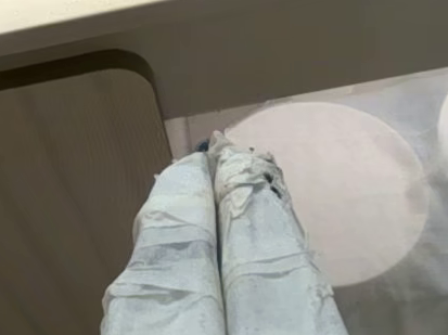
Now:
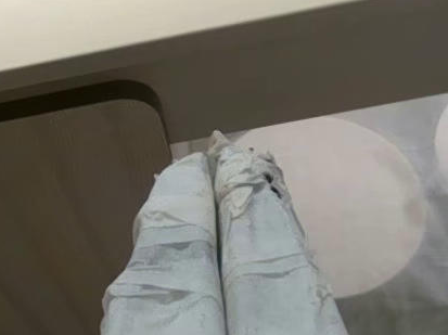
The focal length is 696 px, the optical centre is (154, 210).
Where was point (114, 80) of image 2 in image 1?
[103, 50]
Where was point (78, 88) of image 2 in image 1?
[67, 56]
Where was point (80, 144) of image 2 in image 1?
[70, 117]
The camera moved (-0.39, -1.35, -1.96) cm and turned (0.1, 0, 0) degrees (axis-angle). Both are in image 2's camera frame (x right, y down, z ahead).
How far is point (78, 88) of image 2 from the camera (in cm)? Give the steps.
Match in image 1: (67, 56)
Lens distortion: small
Corrected for the turn = (67, 56) rotated by (-0.1, 0, 0) degrees = (67, 57)
Shift in y = 57 − 88 = -31 px
Pixels from centre = 57 − 210 = -153 px
Depth = (focal length × move down − pixels from centre × move ahead) / shift = (696 × (-1.35) − (-153) × (-1.96)) / (-31) = (-939.6 − 299.88) / (-31) = -1239.48 / (-31) = 40.0 cm
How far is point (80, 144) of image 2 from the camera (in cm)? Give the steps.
Match in image 1: (70, 117)
Lens distortion: small
Corrected for the turn = (70, 117) rotated by (-0.1, 0, 0) degrees = (70, 118)
Shift in y = 118 − 144 = -26 px
Pixels from centre = 118 − 210 = -92 px
Depth = (focal length × move down − pixels from centre × move ahead) / shift = (696 × (-1.35) − (-92) × (-1.96)) / (-26) = (-939.6 − 180.32) / (-26) = -1119.92 / (-26) = 43.1 cm
